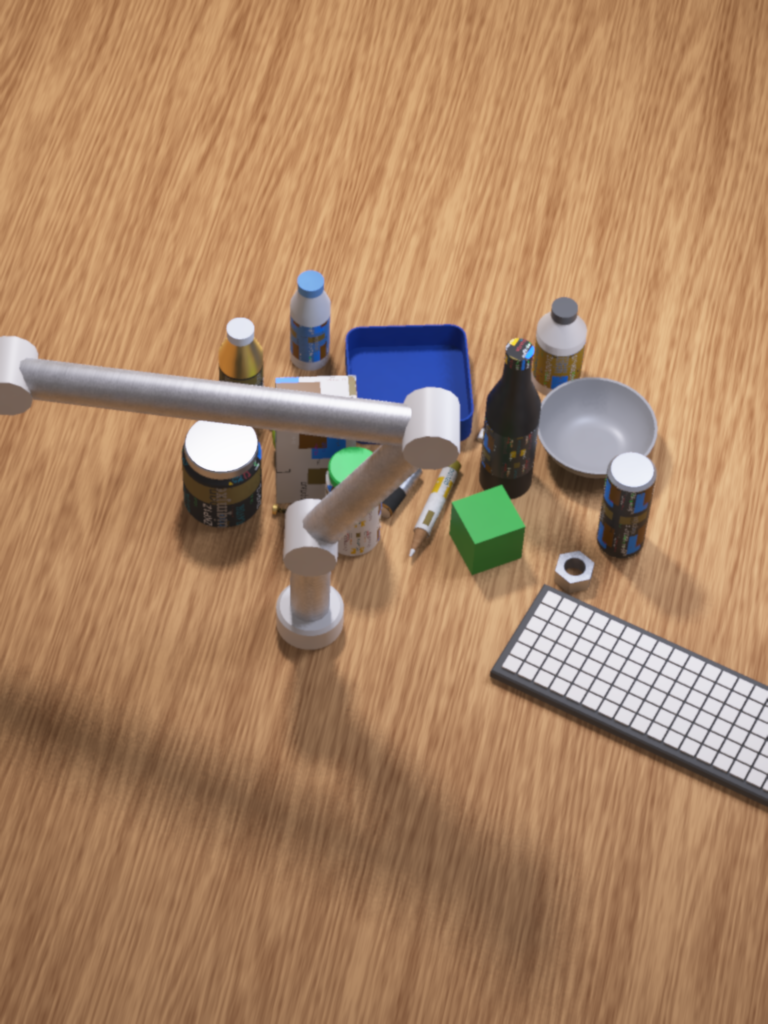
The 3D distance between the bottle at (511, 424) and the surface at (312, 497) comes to 0.25 metres.
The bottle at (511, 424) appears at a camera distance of 3.02 metres.
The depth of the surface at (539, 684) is 2.98 metres.
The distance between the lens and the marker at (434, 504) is 3.10 metres.
